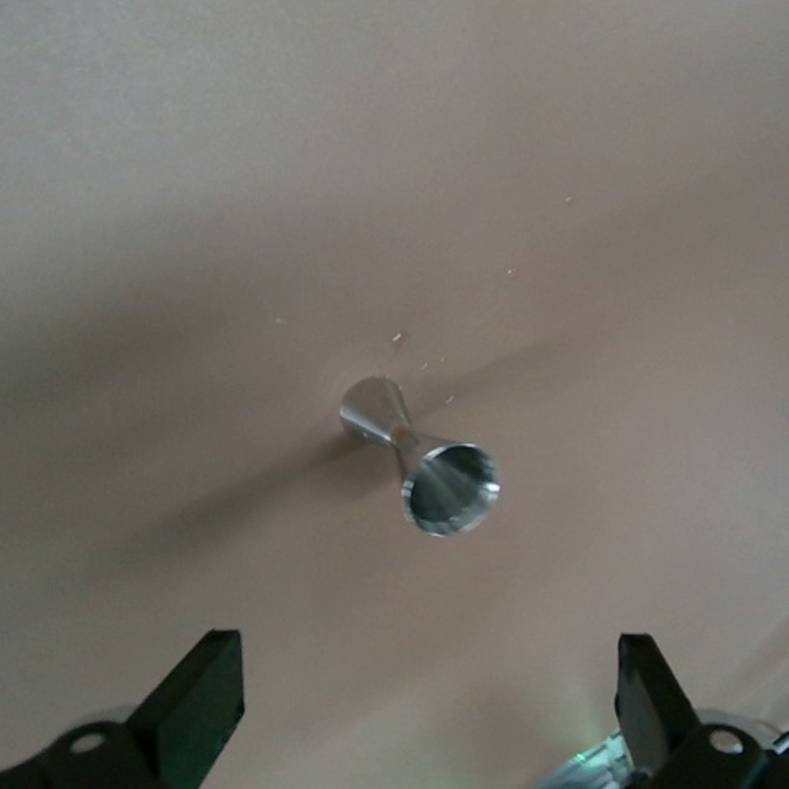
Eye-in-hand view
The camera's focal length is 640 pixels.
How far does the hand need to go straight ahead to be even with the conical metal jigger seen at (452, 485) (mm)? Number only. 149
